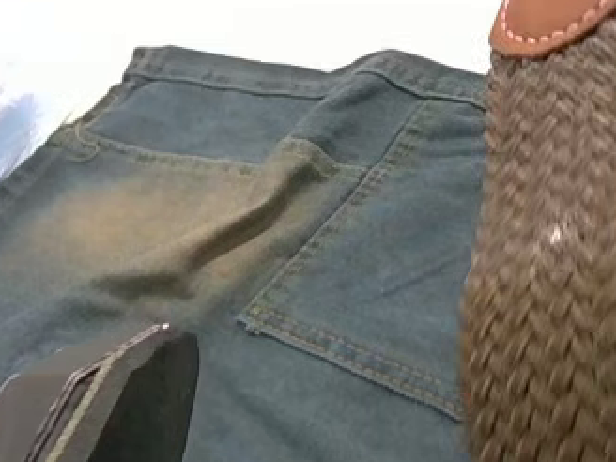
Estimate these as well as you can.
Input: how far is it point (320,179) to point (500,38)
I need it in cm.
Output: Roughly 20 centimeters in a straight line.
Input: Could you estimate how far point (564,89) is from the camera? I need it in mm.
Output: That's 142 millimeters.
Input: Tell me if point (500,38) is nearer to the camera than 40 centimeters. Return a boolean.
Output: true
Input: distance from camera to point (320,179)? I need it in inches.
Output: I'd say 14 inches.
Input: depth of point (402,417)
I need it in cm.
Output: Estimated at 24 centimeters.
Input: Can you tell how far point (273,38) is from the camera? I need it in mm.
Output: Looks like 506 millimeters.
